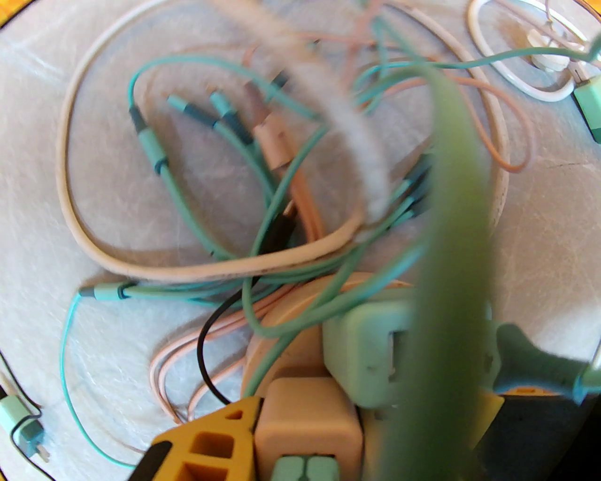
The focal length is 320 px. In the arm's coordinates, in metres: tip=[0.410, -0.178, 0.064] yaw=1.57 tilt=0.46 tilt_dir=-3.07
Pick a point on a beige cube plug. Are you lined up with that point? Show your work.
Beige cube plug: at (308, 422)
Spot straight below the gripper: (283, 397)
Offset right in the image ≈ 0.006 m
Offset up in the image ≈ 0.008 m (as if seen from straight overhead; perspective puts the point's pixel below the landing spot)
Image right, in the arm's axes = (cos(yaw), sin(yaw)) = (cos(1.57), sin(1.57)) = (0.001, 1.000)
Image up, in the arm's axes = (-sin(yaw), cos(yaw)) = (-1.000, 0.001)
Move = offset right × image right + offset up × image up = 0.006 × (0.001, 1.000) + 0.008 × (-1.000, 0.001) = (-0.008, 0.006) m
New position = tip + move = (0.410, -0.178) + (-0.008, 0.006) = (0.402, -0.172) m
Length of the move = √((-0.008)² + 0.006²) = 0.010 m
Lined up (within 0.02 m)? 0.010 < 0.02, so yes
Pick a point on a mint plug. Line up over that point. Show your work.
Mint plug: at (366, 352)
Spot straight below the gripper: (283, 397)
Offset right in the image ≈ 0.019 m
Offset up in the image ≈ 0.024 m
Image right, in the arm's axes = (cos(yaw), sin(yaw)) = (cos(1.57), sin(1.57)) = (0.001, 1.000)
Image up, in the arm's axes = (-sin(yaw), cos(yaw)) = (-1.000, 0.001)
Move = offset right × image right + offset up × image up = 0.019 × (0.001, 1.000) + 0.024 × (-1.000, 0.001) = (-0.024, 0.019) m
New position = tip + move = (0.410, -0.178) + (-0.024, 0.019) = (0.386, -0.159) m
Length of the move = √((-0.024)² + 0.019²) = 0.031 m
Lined up before the move (within 0.02 m)? 0.031 ≥ 0.02, so no
